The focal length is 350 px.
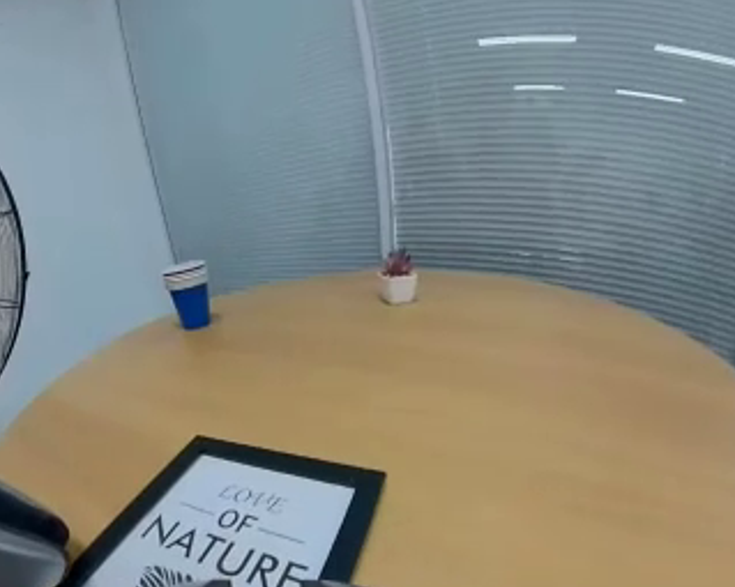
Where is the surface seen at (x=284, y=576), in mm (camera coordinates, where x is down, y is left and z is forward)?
(139, 34, 132)

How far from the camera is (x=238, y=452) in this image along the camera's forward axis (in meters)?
0.224

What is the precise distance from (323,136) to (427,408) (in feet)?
3.683

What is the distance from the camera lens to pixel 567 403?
32.0 cm

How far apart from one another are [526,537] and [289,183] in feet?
4.320

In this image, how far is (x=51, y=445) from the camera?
0.753ft

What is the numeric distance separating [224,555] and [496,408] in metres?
0.260

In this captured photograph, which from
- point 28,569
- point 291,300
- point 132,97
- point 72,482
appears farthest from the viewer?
point 132,97

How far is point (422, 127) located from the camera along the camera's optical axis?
3.586ft

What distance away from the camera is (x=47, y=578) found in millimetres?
78

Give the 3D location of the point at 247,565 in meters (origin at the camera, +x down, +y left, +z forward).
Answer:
(0.140, 0.056, 0.137)

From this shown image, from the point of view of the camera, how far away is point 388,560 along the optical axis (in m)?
0.156

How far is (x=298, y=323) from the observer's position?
0.546m

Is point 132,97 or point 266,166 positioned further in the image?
point 132,97

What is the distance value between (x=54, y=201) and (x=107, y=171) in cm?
29.3

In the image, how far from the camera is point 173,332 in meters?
0.548

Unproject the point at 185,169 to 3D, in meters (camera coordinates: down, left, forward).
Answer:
(-0.608, 0.774, 1.478)

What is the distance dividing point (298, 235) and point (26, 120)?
1.345m

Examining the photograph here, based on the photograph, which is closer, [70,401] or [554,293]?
[70,401]

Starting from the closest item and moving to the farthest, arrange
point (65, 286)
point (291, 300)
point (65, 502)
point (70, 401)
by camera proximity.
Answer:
point (65, 502)
point (70, 401)
point (291, 300)
point (65, 286)

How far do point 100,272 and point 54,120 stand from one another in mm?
762

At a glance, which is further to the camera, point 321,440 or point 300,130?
point 300,130

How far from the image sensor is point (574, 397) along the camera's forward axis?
33.3 centimetres
